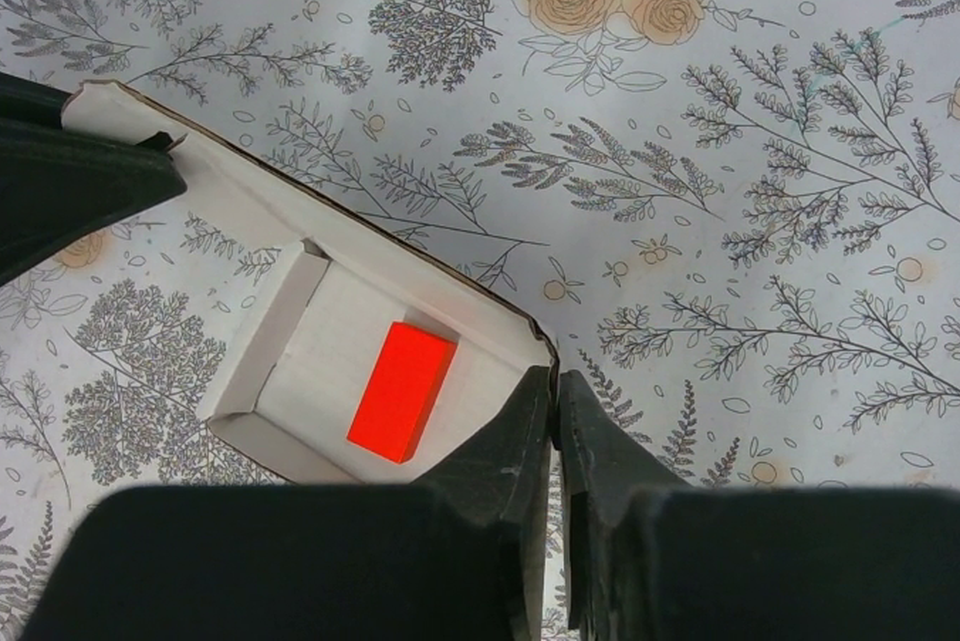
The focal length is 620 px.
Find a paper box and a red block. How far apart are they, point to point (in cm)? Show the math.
Paper box: pixel (294, 431), depth ≈ 25.7 cm
Red block: pixel (416, 353), depth ≈ 23.6 cm
Difference in the image plane ≈ 6.6 cm
Depth difference = 25.7 - 23.6 = 2.1 cm
Straight-line distance = √(difference in the image plane² + depth difference²) = √(6.6² + 2.1²) = 6.9 cm
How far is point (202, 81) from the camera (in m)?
0.280
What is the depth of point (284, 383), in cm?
26.0
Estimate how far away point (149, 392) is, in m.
0.270
